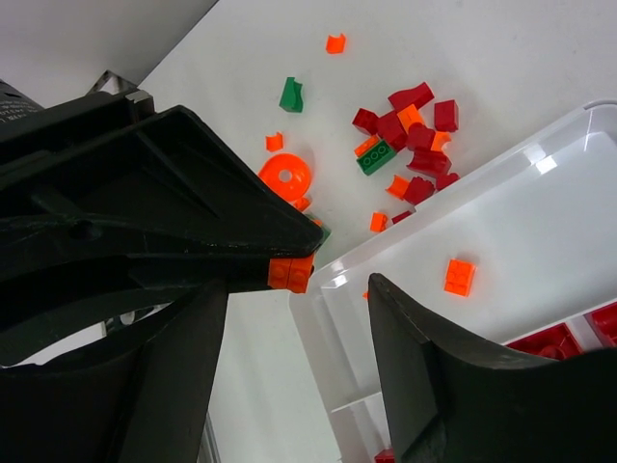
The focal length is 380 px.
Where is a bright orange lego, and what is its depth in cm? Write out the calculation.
Pixel: (459, 277)
Edges: (455, 293), (463, 261)
Span in pixels = sqrt((463 - 455)^2 + (293 - 261)^2) = 33 px
Actual span: about 2.4 cm
Depth = focal length * actual span / span in pixels = 380 * 2.4 / 33 = 27.6 cm
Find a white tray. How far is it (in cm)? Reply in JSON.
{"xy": [532, 217], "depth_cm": 26.3}
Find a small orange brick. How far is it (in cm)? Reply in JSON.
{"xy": [380, 219], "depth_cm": 32.2}
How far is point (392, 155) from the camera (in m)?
0.33
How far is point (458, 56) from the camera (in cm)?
31.5
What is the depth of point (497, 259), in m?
0.27
